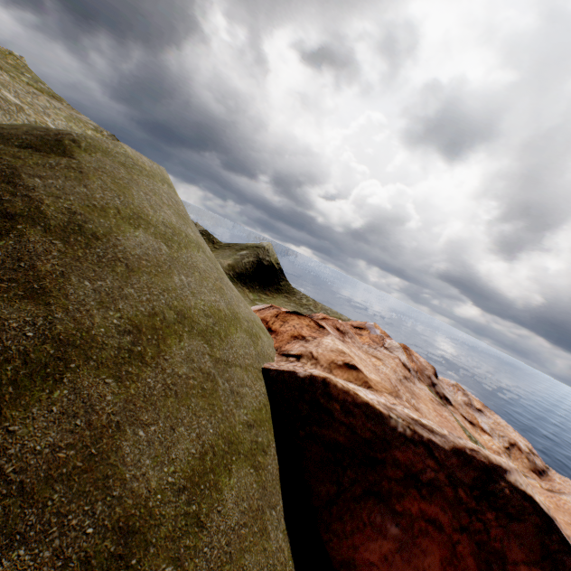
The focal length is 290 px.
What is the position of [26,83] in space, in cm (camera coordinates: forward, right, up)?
(4202, -3772, 2936)

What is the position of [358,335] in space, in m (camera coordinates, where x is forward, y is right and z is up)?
(22.10, 5.55, -3.86)

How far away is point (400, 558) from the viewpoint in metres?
9.33

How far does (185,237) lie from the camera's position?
36.6ft

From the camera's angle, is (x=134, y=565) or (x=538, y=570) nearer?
(x=134, y=565)

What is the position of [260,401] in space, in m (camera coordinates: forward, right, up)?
(9.94, -0.86, -4.02)

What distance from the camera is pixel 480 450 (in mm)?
10862

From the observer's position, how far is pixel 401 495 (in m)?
9.99

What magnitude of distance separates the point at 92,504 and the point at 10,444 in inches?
65.8

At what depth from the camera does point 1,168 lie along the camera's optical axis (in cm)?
722

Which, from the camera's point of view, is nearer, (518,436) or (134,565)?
(134,565)

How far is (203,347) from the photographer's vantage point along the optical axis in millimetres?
8640

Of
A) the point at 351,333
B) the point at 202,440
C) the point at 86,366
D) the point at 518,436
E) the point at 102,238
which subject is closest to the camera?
the point at 86,366

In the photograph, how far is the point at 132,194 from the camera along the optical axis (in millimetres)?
9614

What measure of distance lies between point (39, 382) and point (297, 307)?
2421 centimetres

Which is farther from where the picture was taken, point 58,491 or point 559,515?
point 559,515

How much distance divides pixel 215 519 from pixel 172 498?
4.31 feet

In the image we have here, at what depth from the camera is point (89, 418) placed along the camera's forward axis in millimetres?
5464

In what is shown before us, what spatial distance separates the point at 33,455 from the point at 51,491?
64 cm

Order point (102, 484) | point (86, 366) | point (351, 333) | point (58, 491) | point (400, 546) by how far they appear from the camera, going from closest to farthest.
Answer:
1. point (58, 491)
2. point (102, 484)
3. point (86, 366)
4. point (400, 546)
5. point (351, 333)

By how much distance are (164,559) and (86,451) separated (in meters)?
2.54

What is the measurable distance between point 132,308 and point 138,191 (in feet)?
16.0

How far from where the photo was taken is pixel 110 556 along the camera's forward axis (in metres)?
4.84
